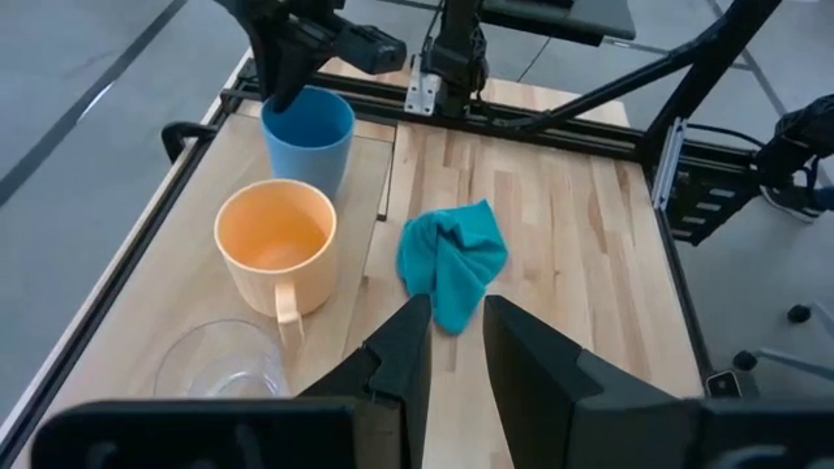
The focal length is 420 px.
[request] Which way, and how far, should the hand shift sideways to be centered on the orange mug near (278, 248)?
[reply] Best guess: 14 centimetres to the left.
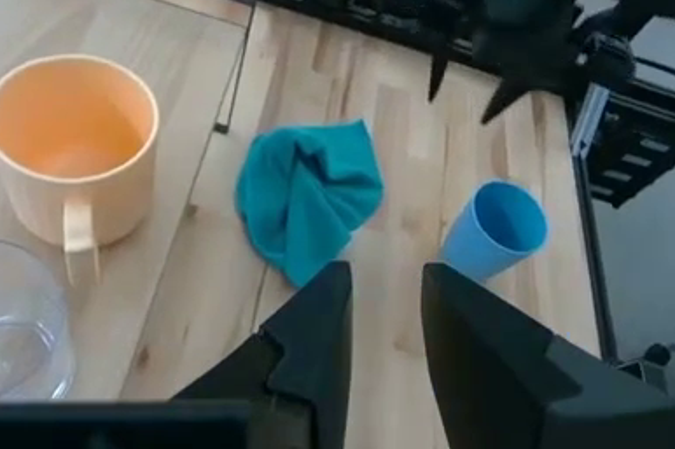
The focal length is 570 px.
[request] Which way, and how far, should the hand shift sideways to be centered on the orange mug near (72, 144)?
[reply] Best guess: 19 centimetres to the left.
